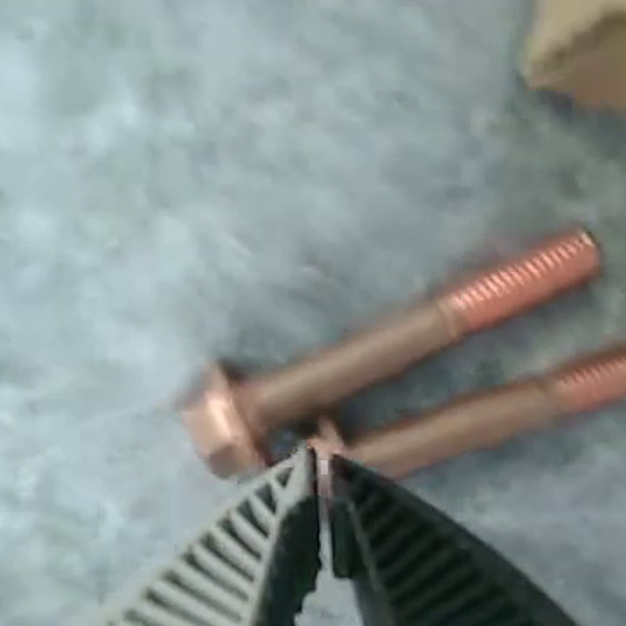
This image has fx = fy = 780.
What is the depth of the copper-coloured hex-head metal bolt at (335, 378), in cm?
13.3
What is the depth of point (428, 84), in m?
0.130
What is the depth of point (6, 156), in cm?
12.7
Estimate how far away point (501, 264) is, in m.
0.133
